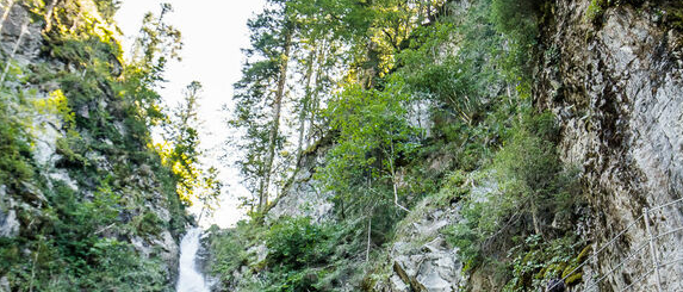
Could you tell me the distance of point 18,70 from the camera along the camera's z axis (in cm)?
1687

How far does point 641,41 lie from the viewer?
7489 millimetres

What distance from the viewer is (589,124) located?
8076mm

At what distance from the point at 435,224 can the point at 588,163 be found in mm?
5842

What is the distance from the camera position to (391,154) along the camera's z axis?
16.4m

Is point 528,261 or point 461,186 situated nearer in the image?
point 528,261

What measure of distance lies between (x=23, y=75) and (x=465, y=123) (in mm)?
14267

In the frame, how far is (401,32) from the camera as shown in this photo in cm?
2295

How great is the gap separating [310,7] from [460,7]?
574 centimetres

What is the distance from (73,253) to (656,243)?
1465 cm

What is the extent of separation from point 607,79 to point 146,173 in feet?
64.7

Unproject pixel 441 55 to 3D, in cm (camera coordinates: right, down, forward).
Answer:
(284, -254, 1807)

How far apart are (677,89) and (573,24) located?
2.52m

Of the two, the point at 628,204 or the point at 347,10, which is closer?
the point at 628,204

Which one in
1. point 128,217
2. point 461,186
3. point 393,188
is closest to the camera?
point 461,186

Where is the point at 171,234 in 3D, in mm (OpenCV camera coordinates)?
(-6451, 3354, 22182)

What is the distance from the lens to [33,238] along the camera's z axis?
14.8 m

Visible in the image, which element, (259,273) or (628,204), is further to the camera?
(259,273)

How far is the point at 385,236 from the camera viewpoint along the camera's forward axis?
54.7ft

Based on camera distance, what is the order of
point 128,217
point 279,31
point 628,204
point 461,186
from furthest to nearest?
point 279,31 > point 128,217 > point 461,186 > point 628,204

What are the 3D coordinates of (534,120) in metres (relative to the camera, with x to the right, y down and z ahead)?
(2.87, -0.34, 9.39)

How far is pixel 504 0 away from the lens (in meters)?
10.6

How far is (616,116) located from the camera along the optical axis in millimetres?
7495
